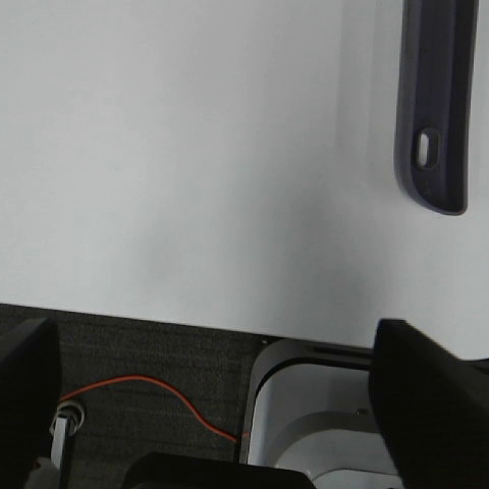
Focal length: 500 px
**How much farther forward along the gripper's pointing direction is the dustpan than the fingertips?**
167 mm.

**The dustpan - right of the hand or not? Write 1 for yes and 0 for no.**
1

